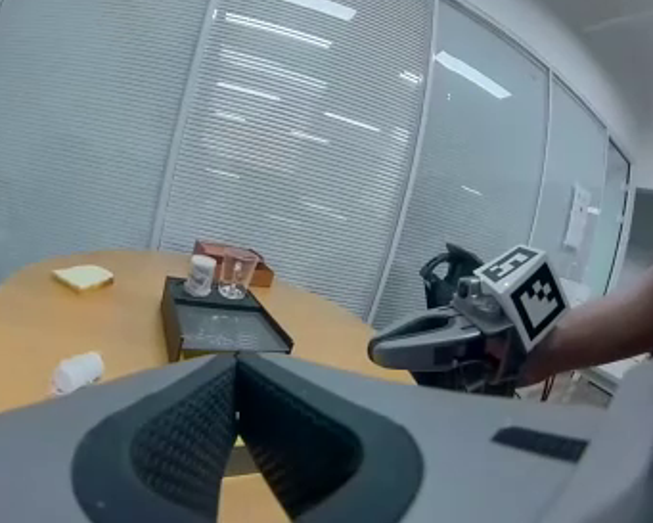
far object the spot at (x=180, y=338) vs the spot at (x=414, y=152)	the spot at (x=414, y=152)
far object the spot at (x=180, y=154) vs the spot at (x=435, y=374)	the spot at (x=180, y=154)
far object the spot at (x=426, y=171) vs the spot at (x=211, y=37)	the spot at (x=426, y=171)
spatial distance the spot at (x=435, y=374) to the spot at (x=447, y=343)	54 mm
estimated 3D distance, the spot at (x=414, y=152) to the spot at (x=426, y=171)	117 mm
depth reading for the spot at (x=447, y=343)	275 mm
